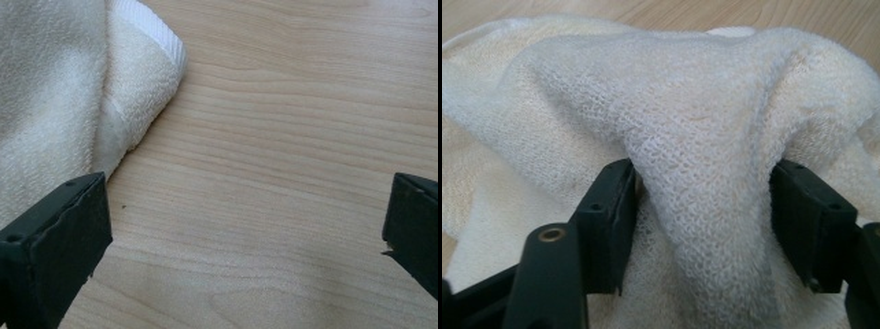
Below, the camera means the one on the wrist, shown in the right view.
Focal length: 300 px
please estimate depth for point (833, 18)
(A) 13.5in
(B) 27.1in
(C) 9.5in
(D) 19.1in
(C)

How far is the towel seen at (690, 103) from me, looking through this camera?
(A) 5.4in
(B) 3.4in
(B)

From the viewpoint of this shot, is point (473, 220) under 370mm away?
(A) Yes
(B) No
(A)

